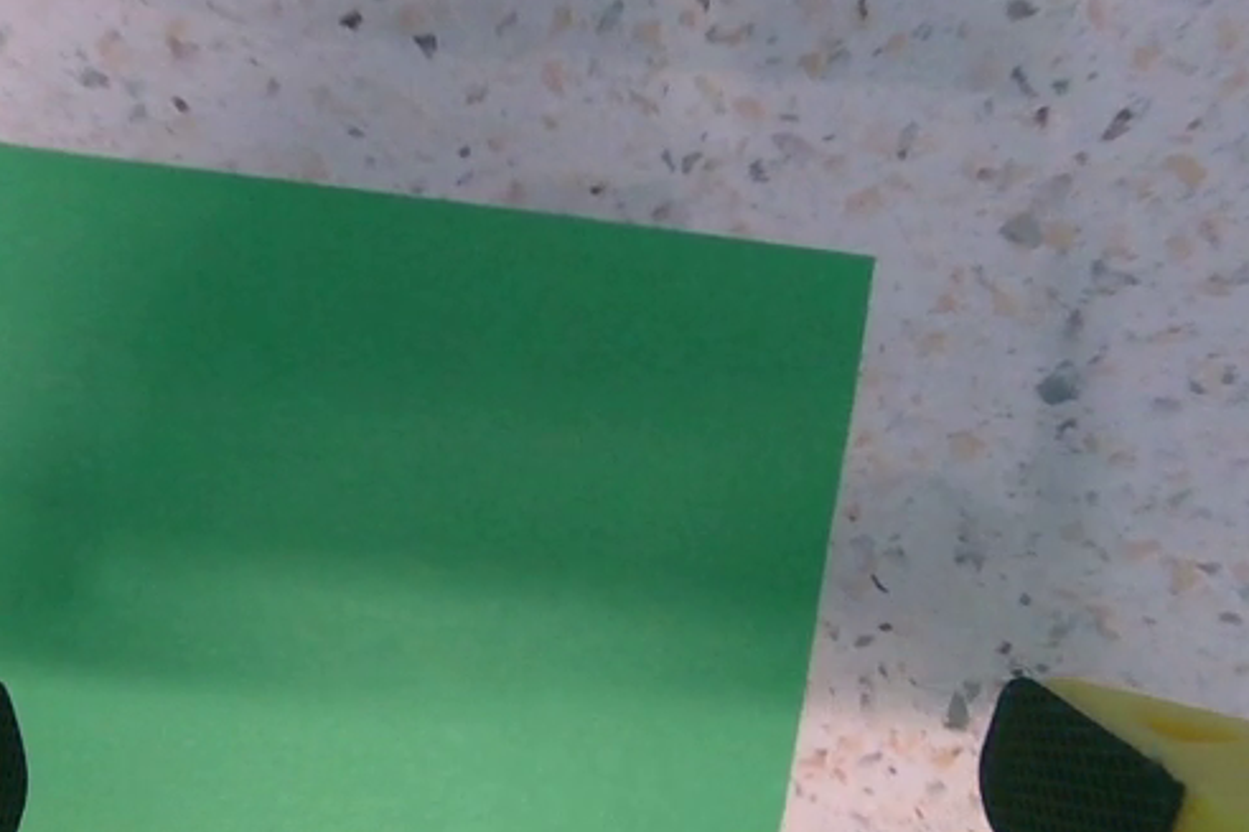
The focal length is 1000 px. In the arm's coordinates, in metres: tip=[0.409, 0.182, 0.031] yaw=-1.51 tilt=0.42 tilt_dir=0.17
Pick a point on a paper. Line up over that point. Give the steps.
Paper: at (370, 530)
Spot straight below the gripper: (506, 663)
Offset right in the image ≈ -0.015 m
Offset up in the image ≈ 0.015 m
Image right, in the arm's axes = (cos(yaw), sin(yaw)) = (cos(-1.51), sin(-1.51)) = (0.061, -0.998)
Image up, in the arm's axes = (-sin(yaw), cos(yaw)) = (0.998, 0.061)
Move = offset right × image right + offset up × image up = -0.015 × (0.061, -0.998) + 0.015 × (0.998, 0.061) = (0.014, 0.016) m
Goal = tip + move = (0.409, 0.182) + (0.014, 0.016) = (0.423, 0.198) m
Distance to move = √(0.014² + 0.016²) = 0.021 m
Lined up already (within 0.02 m)? 0.021 ≥ 0.02, so no
